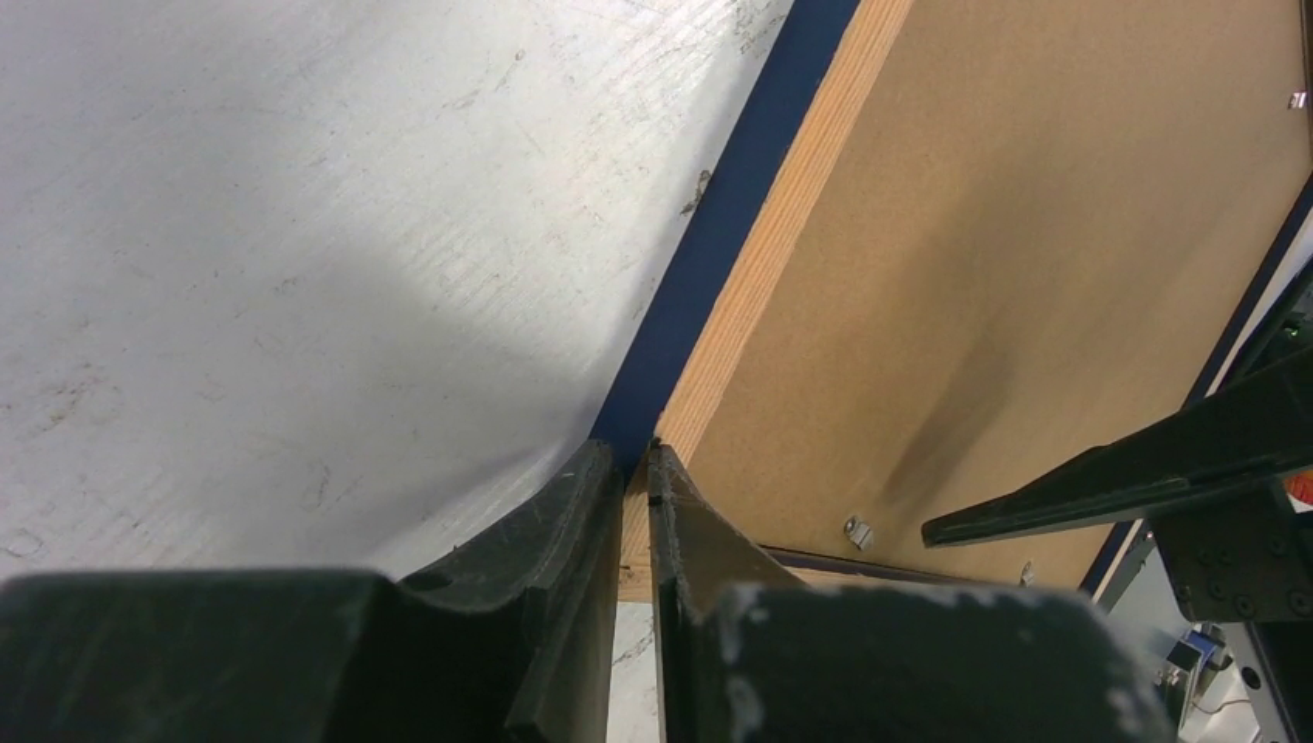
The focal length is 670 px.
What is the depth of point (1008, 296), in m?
0.242
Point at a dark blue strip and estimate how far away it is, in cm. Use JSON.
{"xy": [804, 47], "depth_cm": 15.3}
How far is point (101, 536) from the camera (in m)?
0.108
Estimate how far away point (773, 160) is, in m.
0.156
